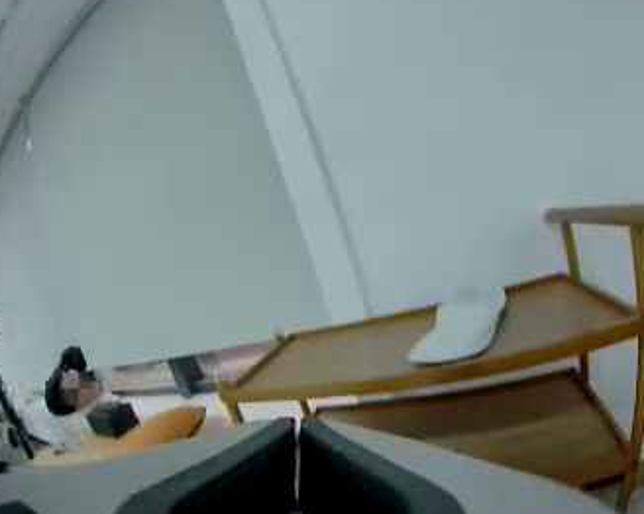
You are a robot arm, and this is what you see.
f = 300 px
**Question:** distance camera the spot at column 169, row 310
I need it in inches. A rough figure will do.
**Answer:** The photo places the spot at column 169, row 310 at a depth of 44 inches.

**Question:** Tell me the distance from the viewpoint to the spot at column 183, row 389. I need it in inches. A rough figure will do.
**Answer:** The distance from the camera to the spot at column 183, row 389 comes out to 48 inches.

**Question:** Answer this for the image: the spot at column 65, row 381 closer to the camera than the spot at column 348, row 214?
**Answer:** no

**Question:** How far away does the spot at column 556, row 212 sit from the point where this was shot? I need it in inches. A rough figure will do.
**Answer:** The camera is separated from the spot at column 556, row 212 by 19 inches.

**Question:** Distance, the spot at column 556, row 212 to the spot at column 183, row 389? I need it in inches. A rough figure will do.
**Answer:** The actual distance between the spot at column 556, row 212 and the spot at column 183, row 389 is close to 59 inches.

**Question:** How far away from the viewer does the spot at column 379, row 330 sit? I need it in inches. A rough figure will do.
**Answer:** From the lens, the spot at column 379, row 330 is about 23 inches away.

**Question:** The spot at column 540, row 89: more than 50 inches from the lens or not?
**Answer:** no

